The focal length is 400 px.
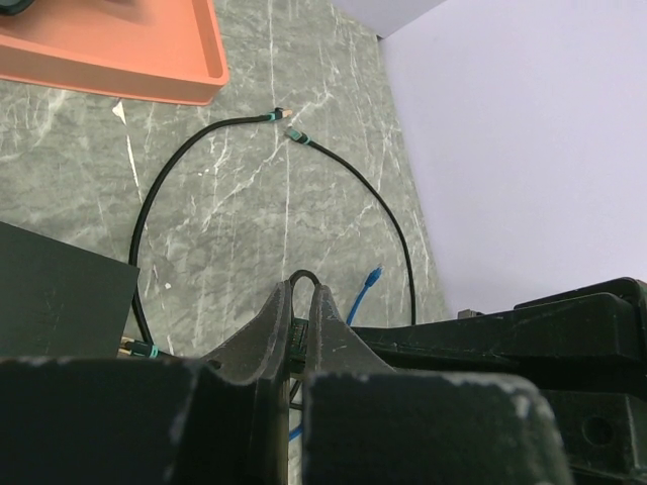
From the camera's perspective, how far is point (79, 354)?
0.260 meters

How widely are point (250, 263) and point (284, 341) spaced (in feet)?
1.118

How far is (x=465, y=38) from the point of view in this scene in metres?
0.769

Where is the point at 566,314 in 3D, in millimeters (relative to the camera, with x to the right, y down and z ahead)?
(80, 23, 128)

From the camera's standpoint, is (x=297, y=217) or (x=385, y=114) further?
(x=385, y=114)

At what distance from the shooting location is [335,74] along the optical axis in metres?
0.661

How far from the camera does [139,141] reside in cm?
35.5

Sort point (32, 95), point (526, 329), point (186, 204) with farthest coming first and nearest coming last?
point (186, 204), point (32, 95), point (526, 329)

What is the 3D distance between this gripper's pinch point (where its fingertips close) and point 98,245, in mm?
233

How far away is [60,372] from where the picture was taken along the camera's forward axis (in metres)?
0.034

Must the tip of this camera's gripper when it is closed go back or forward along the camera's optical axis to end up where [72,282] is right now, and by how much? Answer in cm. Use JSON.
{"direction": "forward", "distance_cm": 11.6}

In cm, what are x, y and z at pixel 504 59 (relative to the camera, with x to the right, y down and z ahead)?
(34.1, -34.8, 73.2)

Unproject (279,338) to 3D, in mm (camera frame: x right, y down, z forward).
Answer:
(-10, 22, 91)

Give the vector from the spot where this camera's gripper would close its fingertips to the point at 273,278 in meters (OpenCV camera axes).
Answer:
(-0.049, 0.020, 0.298)

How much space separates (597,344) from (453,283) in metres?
0.750

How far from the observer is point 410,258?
2.380 feet

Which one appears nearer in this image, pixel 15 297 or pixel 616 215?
pixel 15 297

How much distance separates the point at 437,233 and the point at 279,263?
48.7 cm

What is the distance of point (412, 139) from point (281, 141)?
0.437 metres

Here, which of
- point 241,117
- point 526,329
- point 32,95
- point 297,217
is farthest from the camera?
point 297,217

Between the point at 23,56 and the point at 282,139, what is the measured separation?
28.9 centimetres

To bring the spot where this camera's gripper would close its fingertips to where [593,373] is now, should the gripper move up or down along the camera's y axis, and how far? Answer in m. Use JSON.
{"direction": "down", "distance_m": 0.023}

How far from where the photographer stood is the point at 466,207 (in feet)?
2.643

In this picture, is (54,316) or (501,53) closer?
(54,316)

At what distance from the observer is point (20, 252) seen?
24.7cm

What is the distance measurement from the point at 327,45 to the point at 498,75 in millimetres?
336

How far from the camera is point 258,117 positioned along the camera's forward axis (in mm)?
477
